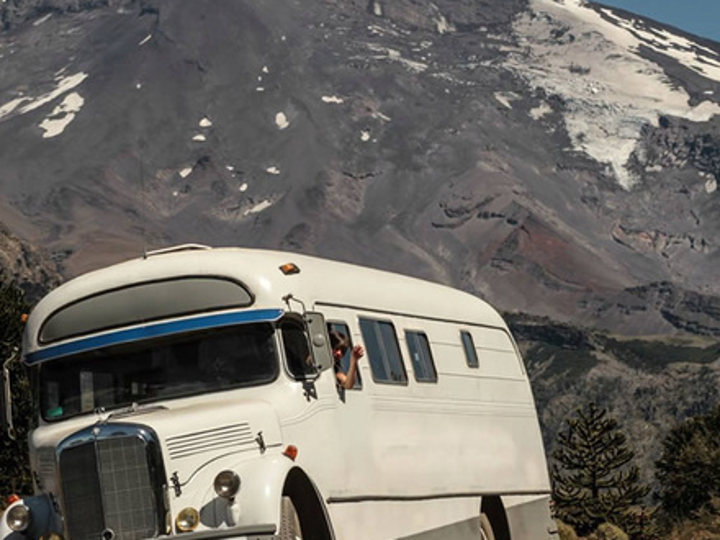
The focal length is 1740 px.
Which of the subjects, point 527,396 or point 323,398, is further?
point 527,396

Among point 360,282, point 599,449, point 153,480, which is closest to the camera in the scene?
point 153,480

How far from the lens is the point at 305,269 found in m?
19.4

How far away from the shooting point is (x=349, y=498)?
19.1 metres

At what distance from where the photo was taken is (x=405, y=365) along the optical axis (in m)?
21.4

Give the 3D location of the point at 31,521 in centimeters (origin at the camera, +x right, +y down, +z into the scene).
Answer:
(-336, 257, 1790)

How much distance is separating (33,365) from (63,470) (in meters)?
1.90

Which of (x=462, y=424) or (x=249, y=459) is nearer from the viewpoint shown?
(x=249, y=459)

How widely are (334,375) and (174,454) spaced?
100 inches

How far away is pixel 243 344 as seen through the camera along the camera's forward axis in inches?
723

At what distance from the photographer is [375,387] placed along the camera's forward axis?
20.3m

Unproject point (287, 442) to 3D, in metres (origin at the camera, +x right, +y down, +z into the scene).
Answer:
(-0.75, 1.77, 17.87)

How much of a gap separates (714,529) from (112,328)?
36.5m

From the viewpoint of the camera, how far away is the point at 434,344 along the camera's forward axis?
2257cm

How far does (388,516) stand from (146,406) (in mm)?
3501

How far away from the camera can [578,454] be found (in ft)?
243

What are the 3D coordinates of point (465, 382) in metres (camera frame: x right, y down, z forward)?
(1.42, 1.51, 23.45)

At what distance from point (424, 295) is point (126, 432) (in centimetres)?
663

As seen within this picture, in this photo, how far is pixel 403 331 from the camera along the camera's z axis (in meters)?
21.6

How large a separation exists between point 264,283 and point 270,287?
8 centimetres

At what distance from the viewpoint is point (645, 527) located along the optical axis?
6900 centimetres

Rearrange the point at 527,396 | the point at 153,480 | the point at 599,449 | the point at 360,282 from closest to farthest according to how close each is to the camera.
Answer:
the point at 153,480 < the point at 360,282 < the point at 527,396 < the point at 599,449

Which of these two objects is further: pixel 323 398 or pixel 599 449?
pixel 599 449
